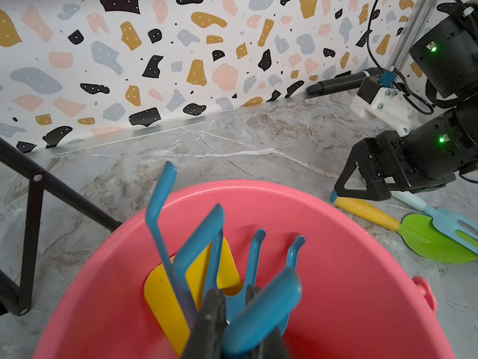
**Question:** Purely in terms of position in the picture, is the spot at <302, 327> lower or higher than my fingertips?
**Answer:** Lower

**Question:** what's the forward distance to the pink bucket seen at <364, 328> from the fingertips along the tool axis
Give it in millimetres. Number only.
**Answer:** 53

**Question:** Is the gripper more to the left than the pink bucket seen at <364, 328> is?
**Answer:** Yes

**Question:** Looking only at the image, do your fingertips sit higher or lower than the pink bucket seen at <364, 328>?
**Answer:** Higher

